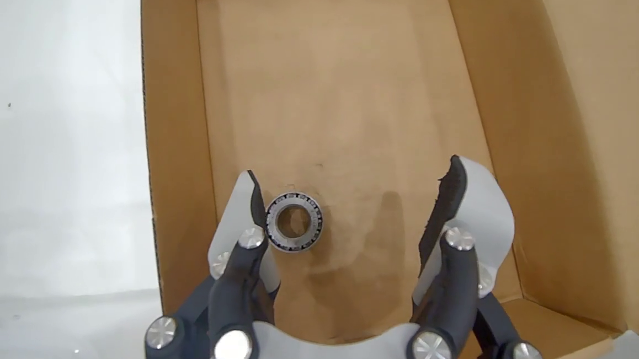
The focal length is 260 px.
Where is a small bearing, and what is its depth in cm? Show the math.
Pixel: (290, 200)
Endpoints: (294, 192), (294, 251)
Size in pixels = 251 - 192 = 59 px
Physical size ~ 3.7 cm
Depth = focal length * physical size / size in pixels = 260 * 3.7 / 59 = 16.3 cm
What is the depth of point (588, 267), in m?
0.129
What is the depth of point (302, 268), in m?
0.173
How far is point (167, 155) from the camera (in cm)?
13.4
